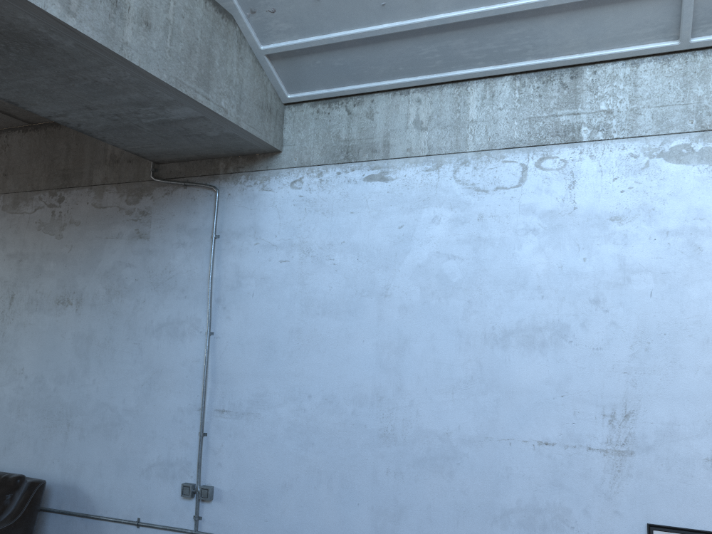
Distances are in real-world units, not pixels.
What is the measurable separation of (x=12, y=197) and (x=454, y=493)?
441cm

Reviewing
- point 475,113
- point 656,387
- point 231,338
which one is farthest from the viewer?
point 231,338

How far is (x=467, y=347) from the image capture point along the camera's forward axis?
149 inches

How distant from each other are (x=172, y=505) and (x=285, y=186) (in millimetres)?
2366

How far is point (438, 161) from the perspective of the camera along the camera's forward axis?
400cm

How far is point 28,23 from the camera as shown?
9.01 ft

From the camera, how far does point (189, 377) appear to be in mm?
4521

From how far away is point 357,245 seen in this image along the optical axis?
13.6 feet

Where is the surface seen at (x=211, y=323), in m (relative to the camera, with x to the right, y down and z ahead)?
(-1.03, 0.40, 4.51)

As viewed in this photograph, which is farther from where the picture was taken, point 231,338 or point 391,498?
point 231,338

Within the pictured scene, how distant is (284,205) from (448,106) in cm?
129

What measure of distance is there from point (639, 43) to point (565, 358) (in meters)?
1.82

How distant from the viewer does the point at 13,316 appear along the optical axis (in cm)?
528

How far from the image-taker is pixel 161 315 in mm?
4686

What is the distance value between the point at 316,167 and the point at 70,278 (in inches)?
90.3

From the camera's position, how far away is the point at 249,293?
4414mm

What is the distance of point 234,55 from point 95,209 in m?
1.96

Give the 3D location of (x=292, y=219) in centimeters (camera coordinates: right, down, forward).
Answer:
(-43, -33, 436)

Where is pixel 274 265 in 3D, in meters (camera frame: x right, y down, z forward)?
(-0.56, -0.01, 4.37)

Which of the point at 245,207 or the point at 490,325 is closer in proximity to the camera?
the point at 490,325

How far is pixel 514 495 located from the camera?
3.56 meters

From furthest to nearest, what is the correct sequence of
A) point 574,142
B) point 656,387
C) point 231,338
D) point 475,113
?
point 231,338 > point 475,113 > point 574,142 > point 656,387
